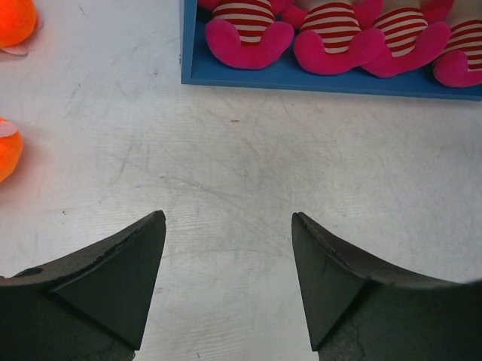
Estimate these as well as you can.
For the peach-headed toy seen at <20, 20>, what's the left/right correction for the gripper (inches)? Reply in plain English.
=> The side-to-side move that centers the gripper on the peach-headed toy seen at <20, 20> is 9.8 inches left.
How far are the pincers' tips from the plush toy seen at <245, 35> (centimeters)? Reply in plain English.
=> Measured from the fingertips, the plush toy seen at <245, 35> is 28.6 centimeters away.
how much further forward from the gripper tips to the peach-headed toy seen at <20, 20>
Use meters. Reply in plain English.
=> The approach-axis offset between the TCP and the peach-headed toy seen at <20, 20> is 0.273 meters.
